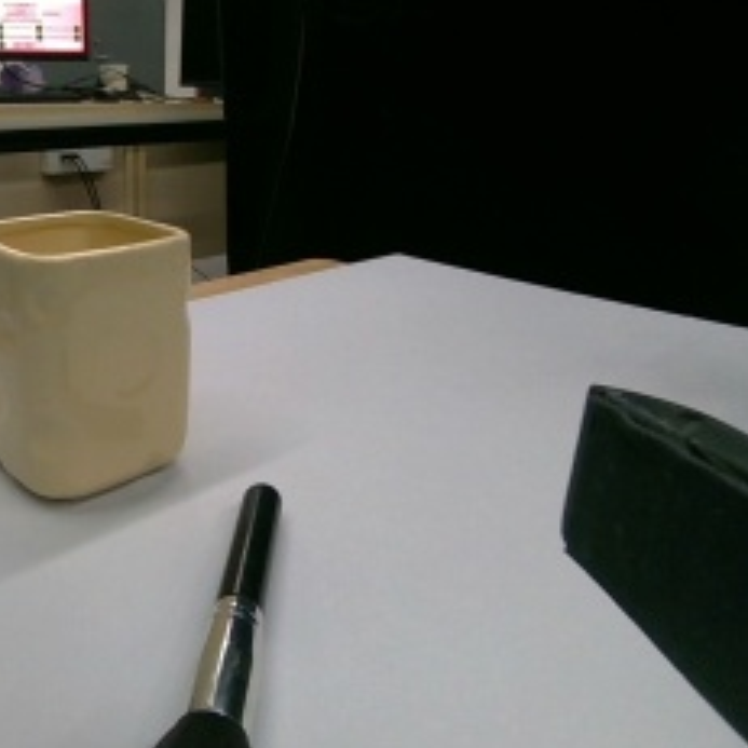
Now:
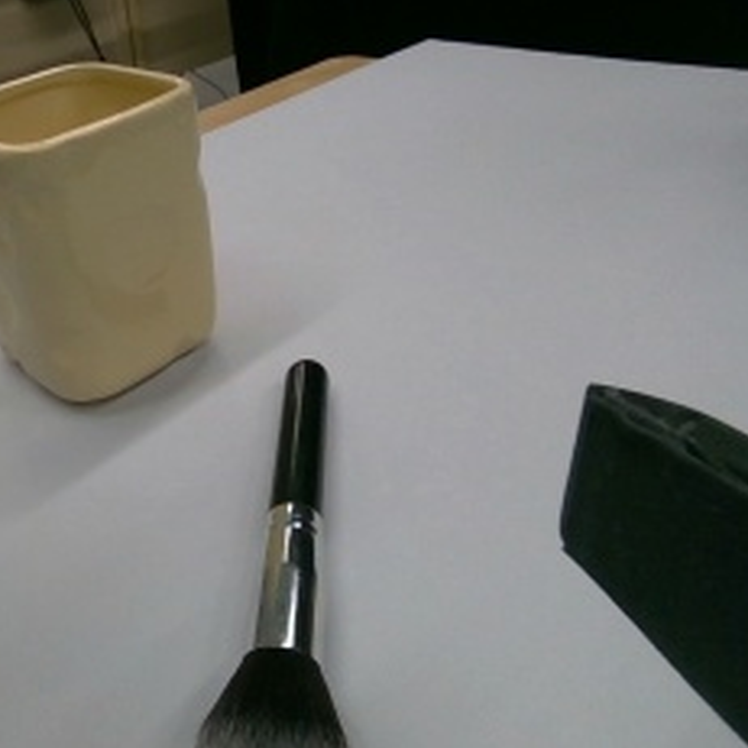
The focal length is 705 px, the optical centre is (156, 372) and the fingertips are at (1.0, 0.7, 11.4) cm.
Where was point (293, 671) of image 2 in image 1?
[220, 730]
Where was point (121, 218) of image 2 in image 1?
[114, 332]
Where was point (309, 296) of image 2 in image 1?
[272, 437]
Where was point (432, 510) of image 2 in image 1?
[367, 622]
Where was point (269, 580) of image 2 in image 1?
[207, 659]
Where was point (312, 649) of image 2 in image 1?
[242, 721]
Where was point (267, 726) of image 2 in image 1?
out of view
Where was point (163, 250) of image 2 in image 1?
[146, 369]
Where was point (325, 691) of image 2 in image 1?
out of view
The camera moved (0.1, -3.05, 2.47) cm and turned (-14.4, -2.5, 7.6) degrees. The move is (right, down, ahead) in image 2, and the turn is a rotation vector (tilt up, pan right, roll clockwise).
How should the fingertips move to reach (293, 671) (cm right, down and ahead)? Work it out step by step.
Match in image 1: (220, 730)
Lens distortion: small
With the camera's turn undone = (220, 730) rotated by (14.4, 2.5, -7.6) degrees = (276, 518)
Parallax in y = 518 − 671 = -153 px
Pixels from centre = 518 − 372 = 146 px
Depth = (focal length × move down − pixels from centre × move ahead) / parallax = (705 × (-3.05) − 146 × 2.47) / (-153) = (-2150.25 − 360.62) / (-153) = -2510.87 / (-153) = 16.4 cm
Right of the camera = (x − centre x) × depth / focal length = (293 − 156) × 16.4 / 705 = 3.2 cm
Down from the camera = (y − centre y) × depth / focal length = (671 − 372) × 16.4 / 705 = 7.0 cm
From the fingertips = (right, down, depth) − fingertips = (3.2, 7.0, 16.4) − (1.0, 0.7, 11.4) = (2.2, 6.3, 5.0) cm
Between the fingers? no
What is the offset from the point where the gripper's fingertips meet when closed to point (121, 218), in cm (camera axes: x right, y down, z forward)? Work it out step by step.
Match in image 1: (114, 332)
Lens distortion: small
With the camera's turn undone = (114, 332) rotated by (14.4, 2.5, -7.6) degrees = (126, 153)
Parallax in y = 153 − 218 = -65 px
Pixels from centre = 153 − 372 = -219 px
Depth = (focal length × move down − pixels from centre × move ahead) / parallax = (705 × (-3.05) − (-219) × 2.47) / (-65) = (-2150.25 − (-540.93)) / (-65) = -1609.32 / (-65) = 24.8 cm
Right of the camera = (x − centre x) × depth / focal length = (121 − 156) × 24.8 / 705 = -1.2 cm
Down from the camera = (y − centre y) × depth / focal length = (218 − 372) × 24.8 / 705 = -5.4 cm
From the fingertips = (right, down, depth) − fingertips = (-1.2, -5.4, 24.8) − (1.0, 0.7, 11.4) = (-2.2, -6.1, 13.4) cm
Between the fingers? no
